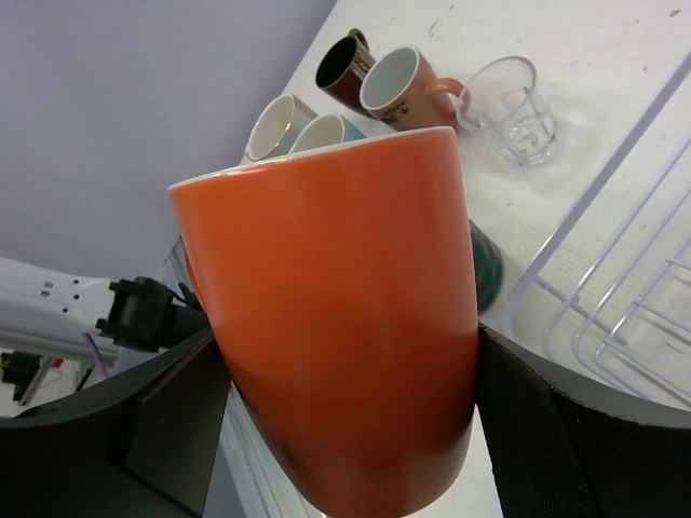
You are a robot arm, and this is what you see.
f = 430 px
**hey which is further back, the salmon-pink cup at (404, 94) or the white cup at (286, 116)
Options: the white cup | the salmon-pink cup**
the white cup

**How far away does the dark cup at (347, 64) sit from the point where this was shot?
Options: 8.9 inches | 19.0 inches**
19.0 inches

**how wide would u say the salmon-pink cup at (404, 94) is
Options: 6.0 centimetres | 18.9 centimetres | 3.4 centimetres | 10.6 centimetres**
6.0 centimetres

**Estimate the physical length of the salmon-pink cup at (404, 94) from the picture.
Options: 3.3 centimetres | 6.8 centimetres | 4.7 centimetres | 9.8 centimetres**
9.8 centimetres

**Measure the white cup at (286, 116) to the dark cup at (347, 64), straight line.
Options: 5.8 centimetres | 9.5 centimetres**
9.5 centimetres

